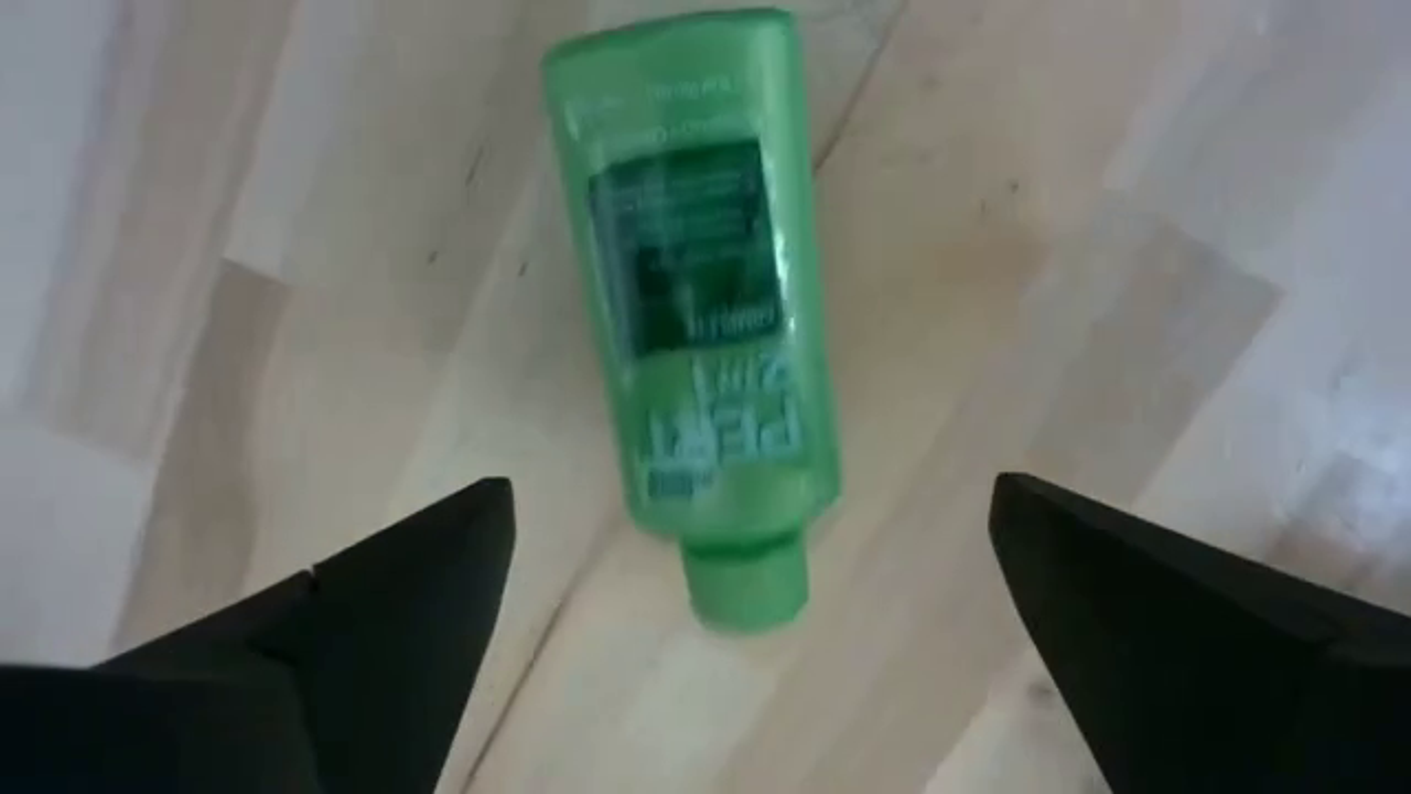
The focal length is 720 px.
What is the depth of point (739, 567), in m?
0.122
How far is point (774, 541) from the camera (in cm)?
12.1
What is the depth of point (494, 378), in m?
0.135
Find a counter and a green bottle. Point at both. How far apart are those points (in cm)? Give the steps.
Counter: pixel (1147, 331), depth ≈ 13.3 cm
Green bottle: pixel (695, 312), depth ≈ 10.6 cm
Difference in the image plane ≈ 8.4 cm
Depth difference = 13.3 - 10.6 = 2.7 cm
Total distance = √(difference in the image plane² + depth difference²) = √(8.4² + 2.7²) = 8.8 cm
